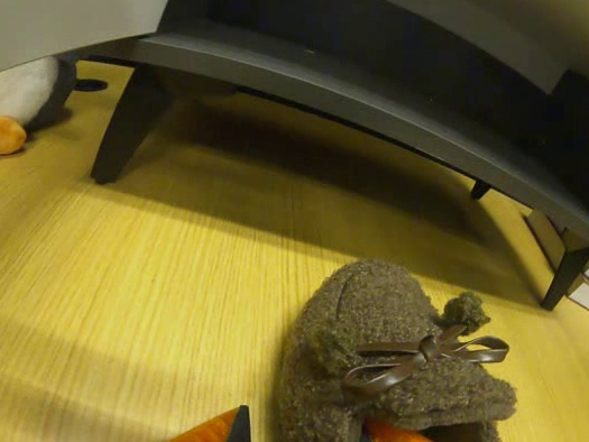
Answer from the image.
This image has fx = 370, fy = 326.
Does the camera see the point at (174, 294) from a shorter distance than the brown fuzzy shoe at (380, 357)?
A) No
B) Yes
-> A) No
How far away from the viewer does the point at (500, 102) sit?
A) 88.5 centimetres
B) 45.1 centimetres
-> B) 45.1 centimetres
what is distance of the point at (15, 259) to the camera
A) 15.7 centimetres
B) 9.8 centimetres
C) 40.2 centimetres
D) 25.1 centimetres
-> A) 15.7 centimetres
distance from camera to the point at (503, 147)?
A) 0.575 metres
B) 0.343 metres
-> B) 0.343 metres
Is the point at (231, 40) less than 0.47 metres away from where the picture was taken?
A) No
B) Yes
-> B) Yes
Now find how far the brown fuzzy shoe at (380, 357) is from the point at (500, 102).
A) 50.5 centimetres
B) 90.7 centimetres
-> A) 50.5 centimetres
